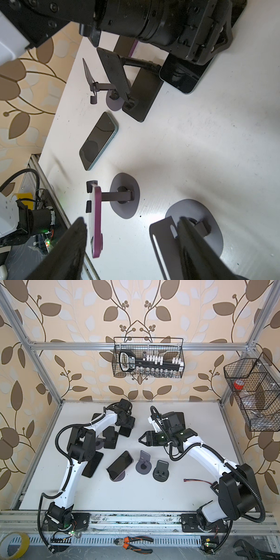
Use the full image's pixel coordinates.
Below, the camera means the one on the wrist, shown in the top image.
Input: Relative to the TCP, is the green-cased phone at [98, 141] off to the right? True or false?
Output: false
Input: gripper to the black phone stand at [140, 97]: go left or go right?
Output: right
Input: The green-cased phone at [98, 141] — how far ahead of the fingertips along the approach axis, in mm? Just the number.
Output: 293
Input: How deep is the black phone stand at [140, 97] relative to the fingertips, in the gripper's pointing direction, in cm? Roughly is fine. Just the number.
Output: 28
